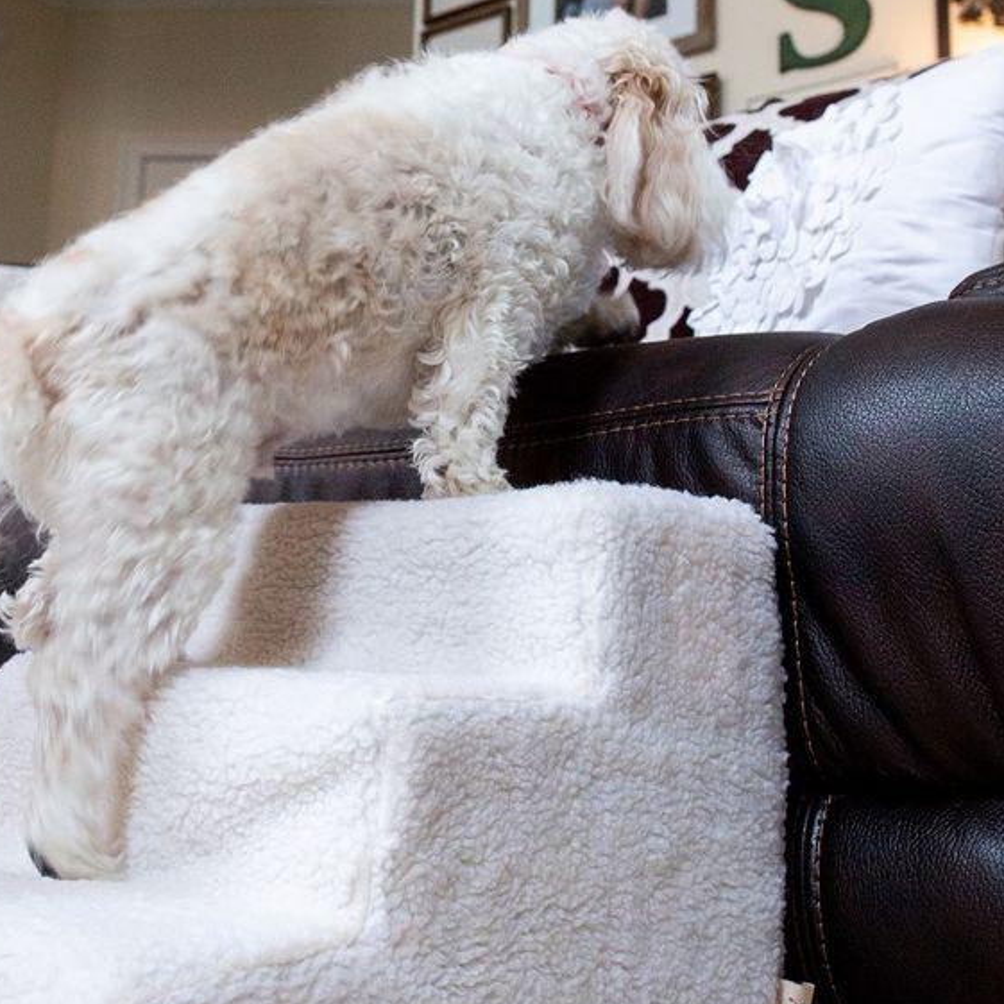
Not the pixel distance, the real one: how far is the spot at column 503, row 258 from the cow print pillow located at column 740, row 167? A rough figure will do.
approximately 65 cm

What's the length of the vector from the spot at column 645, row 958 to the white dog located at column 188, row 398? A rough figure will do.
approximately 49 cm

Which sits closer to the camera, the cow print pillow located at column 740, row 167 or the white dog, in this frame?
the white dog

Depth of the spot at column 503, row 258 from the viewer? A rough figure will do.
approximately 161 cm

